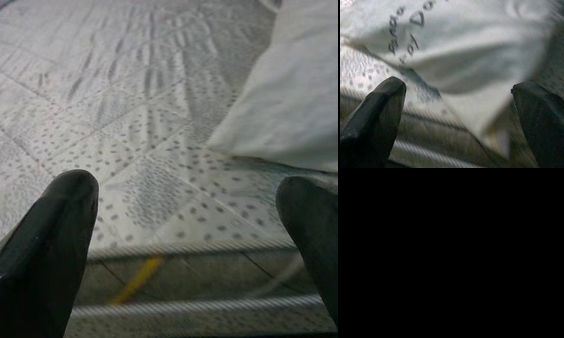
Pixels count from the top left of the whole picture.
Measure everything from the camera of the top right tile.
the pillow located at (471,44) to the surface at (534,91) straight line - 11 cm
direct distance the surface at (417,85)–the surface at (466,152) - 13 cm
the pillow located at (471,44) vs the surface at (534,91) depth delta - 9 cm
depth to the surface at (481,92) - 19 cm
